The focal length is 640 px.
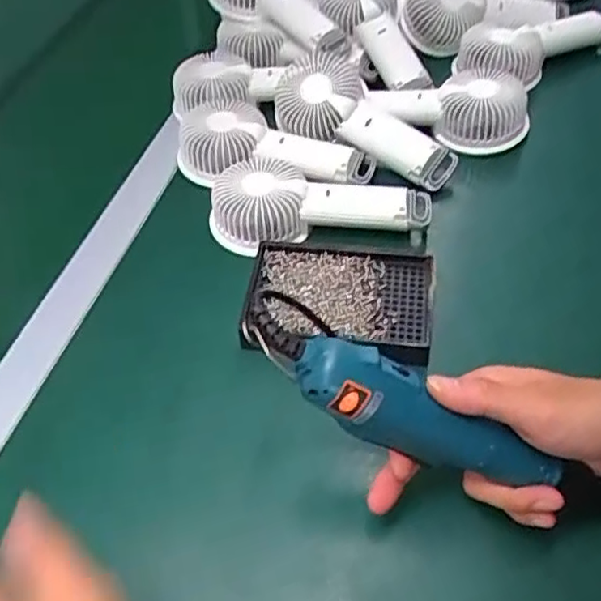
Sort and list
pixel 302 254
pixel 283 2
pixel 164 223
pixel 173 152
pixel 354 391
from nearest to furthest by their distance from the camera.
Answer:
pixel 354 391
pixel 302 254
pixel 164 223
pixel 173 152
pixel 283 2

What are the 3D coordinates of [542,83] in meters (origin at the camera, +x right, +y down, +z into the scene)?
(0.243, -0.218, 0.646)

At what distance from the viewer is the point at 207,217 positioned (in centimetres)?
55.9

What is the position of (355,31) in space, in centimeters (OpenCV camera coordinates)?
(5.7, -27.5, 65.8)

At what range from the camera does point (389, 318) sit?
467 millimetres

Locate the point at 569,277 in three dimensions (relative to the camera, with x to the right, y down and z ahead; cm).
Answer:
(23.0, -2.0, 55.1)

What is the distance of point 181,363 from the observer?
513 mm

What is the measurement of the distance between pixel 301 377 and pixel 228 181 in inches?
10.11

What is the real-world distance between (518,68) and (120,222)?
0.414 m

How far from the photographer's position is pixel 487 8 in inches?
26.07

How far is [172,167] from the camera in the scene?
2.085 ft

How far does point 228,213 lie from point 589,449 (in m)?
0.320

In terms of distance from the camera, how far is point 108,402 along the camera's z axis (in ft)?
1.627

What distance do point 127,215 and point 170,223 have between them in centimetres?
6.2

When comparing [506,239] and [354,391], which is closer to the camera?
[354,391]

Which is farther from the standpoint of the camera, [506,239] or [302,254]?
[506,239]

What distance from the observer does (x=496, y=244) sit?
22.52 inches

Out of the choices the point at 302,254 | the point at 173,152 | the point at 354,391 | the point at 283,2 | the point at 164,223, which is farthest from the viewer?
the point at 283,2

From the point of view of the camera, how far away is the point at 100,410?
49.5 cm

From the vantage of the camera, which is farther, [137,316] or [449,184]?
[449,184]

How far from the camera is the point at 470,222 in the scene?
0.577 meters

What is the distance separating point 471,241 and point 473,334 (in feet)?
0.298

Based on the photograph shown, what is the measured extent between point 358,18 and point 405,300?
339 mm
